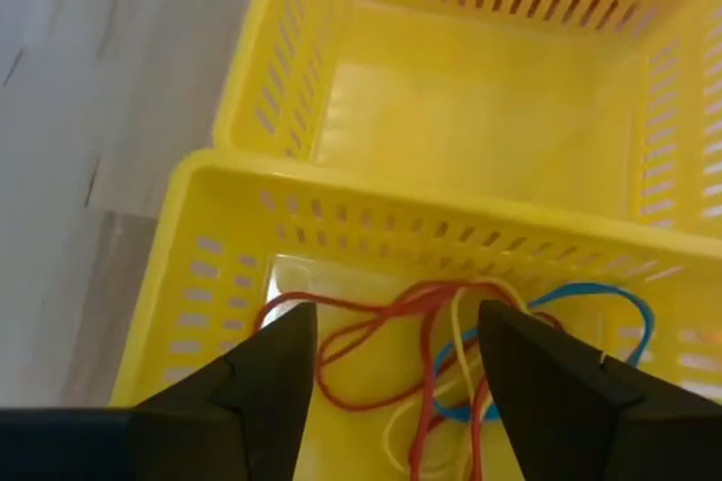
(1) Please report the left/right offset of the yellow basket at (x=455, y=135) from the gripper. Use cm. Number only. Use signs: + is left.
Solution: -2.6
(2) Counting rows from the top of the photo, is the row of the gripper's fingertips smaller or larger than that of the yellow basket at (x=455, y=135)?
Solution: larger
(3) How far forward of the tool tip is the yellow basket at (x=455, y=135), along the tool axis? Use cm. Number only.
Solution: 7.8
